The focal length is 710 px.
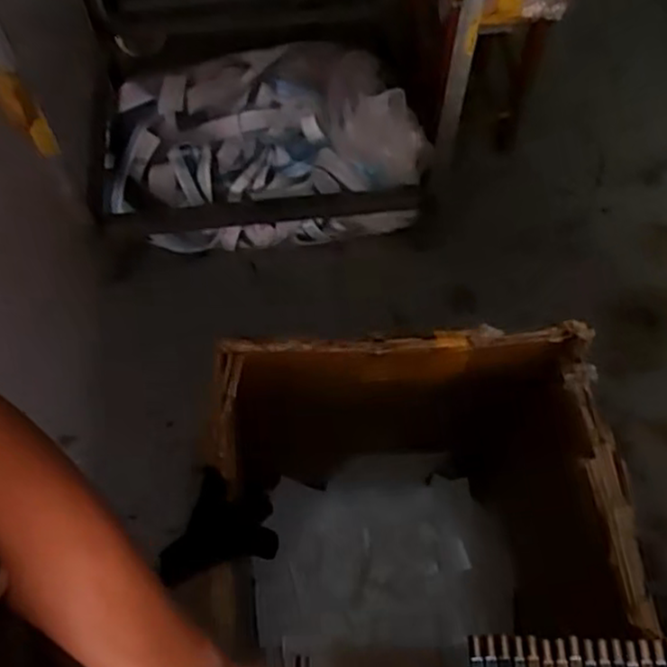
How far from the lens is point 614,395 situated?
1418mm

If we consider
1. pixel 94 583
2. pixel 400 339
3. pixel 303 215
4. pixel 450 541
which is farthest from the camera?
pixel 303 215

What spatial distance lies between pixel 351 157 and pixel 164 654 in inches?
46.05

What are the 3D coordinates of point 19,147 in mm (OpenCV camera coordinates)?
(-615, -365, 1391)

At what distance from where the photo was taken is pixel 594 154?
5.302 ft

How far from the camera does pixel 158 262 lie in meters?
1.51

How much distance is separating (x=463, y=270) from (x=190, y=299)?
0.58 metres

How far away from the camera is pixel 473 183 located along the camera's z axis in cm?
154.8

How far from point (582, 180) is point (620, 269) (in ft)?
0.72

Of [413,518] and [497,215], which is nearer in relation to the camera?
[413,518]

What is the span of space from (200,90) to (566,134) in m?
0.82

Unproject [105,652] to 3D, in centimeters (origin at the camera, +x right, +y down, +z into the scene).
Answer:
(-12.8, 17.9, 40.0)

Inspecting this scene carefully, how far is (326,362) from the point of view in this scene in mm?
799

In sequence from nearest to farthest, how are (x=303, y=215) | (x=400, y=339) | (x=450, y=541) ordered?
(x=400, y=339), (x=450, y=541), (x=303, y=215)

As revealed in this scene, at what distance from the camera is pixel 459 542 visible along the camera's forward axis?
47.29 inches

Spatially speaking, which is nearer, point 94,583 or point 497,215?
point 94,583

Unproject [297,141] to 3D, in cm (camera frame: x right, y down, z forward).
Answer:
(-7.5, -40.3, 149.6)

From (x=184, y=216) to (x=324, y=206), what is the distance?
0.28 m

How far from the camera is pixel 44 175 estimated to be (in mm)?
1430

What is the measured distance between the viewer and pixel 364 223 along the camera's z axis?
150.1 centimetres

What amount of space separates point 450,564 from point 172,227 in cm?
84.9

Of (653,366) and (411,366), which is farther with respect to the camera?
(653,366)

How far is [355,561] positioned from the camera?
1.18m
